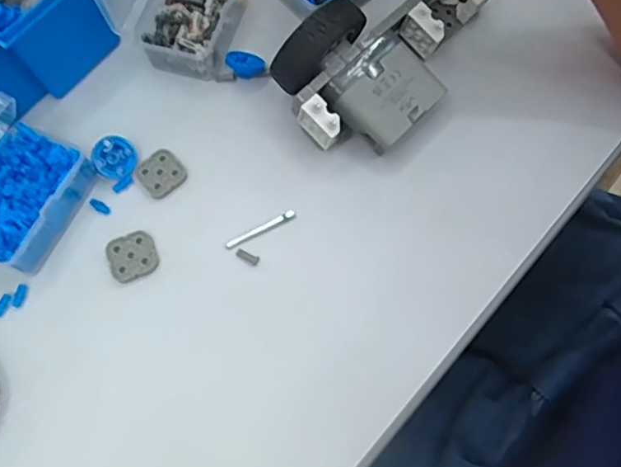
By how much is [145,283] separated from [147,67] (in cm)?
14.2

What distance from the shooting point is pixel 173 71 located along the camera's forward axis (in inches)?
14.91

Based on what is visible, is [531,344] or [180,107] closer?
[180,107]

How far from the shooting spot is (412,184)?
0.345m

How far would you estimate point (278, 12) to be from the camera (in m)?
0.392

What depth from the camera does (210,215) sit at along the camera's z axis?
1.137 feet

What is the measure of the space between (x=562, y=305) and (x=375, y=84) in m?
0.236

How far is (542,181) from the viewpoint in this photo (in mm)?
339

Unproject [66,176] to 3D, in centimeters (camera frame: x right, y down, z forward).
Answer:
(-13.3, -3.2, 33.3)

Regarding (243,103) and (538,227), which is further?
(243,103)

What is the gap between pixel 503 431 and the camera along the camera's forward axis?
16.88 inches

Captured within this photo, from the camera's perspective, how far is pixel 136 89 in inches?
14.87

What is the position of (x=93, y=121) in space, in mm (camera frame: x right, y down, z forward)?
(-134, -70, 373)

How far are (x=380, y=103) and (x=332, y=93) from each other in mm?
28

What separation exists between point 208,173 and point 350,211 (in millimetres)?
88

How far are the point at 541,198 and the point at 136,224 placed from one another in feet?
0.768

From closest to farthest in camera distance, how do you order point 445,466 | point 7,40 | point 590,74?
point 7,40
point 590,74
point 445,466

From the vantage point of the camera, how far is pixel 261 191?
13.78 inches

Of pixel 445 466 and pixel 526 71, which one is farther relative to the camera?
pixel 445 466

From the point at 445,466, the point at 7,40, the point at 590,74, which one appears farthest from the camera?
the point at 445,466

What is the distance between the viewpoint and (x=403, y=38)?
0.365 meters

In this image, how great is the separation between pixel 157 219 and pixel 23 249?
6.9cm

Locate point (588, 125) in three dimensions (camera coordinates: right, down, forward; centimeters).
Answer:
(16.8, -6.5, 34.3)
